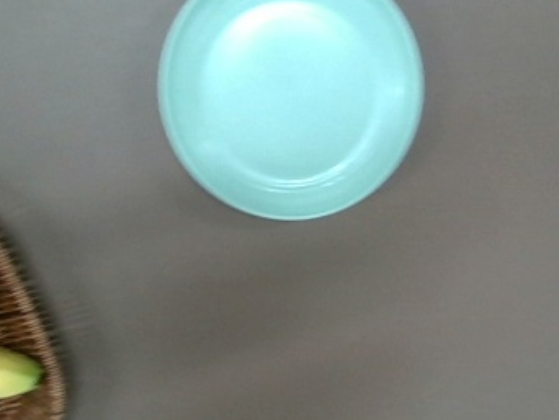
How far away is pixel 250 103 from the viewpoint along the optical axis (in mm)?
502

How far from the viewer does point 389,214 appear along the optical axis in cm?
53.8

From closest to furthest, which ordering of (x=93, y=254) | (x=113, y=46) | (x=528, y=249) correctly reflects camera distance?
(x=113, y=46)
(x=93, y=254)
(x=528, y=249)

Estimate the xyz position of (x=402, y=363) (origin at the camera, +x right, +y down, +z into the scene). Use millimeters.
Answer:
(114, 142, 571)

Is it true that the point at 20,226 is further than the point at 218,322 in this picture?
No

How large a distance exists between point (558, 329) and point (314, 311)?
0.236 metres

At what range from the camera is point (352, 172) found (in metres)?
0.512

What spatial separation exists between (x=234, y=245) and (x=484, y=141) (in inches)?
9.03

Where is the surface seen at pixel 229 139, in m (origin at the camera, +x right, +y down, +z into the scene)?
(-0.039, -0.055, 0.505)

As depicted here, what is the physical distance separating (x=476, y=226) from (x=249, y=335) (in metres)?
0.221

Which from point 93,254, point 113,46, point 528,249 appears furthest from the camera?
point 528,249

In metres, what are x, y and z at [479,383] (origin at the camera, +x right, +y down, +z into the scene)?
(0.190, 0.165, 0.583)

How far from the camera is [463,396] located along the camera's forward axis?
0.584 meters

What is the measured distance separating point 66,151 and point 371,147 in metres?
0.239

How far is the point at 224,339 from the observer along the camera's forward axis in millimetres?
549

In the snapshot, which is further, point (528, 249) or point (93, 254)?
point (528, 249)

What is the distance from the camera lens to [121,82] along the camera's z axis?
19.46 inches

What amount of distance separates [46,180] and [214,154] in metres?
0.132

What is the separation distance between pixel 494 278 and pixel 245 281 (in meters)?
0.224

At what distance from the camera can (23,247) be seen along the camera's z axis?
515 mm

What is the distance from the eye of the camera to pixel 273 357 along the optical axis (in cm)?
55.7

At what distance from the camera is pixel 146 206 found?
1.697 feet

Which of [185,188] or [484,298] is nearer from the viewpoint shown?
[185,188]
